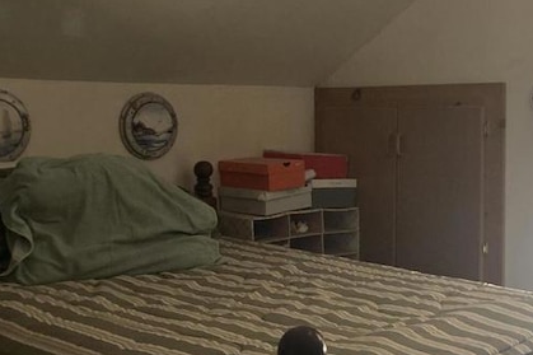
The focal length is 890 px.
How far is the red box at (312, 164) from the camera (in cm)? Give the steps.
Edge pixels: (263, 156), (348, 162)
Physical size: about 39.1 cm
Size in the image = sqrt((348 - 263)^2 + (162 - 156)^2) = 85 px
Depth = focal length * physical size / size in the image = 890 * 39.1 / 85 = 409.4 cm
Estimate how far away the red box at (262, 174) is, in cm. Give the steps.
Edge pixels: (218, 174), (305, 174)
Physical size: about 36.8 cm
Size in the image = 305 - 218 = 87 px
Depth = focal length * physical size / size in the image = 890 * 36.8 / 87 = 376.5 cm
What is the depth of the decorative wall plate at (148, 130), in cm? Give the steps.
Edge pixels: (148, 91), (148, 161)
Physical size: about 28.9 cm
Size in the image = 161 - 91 = 70 px
Depth = focal length * physical size / size in the image = 890 * 28.9 / 70 = 367.4 cm
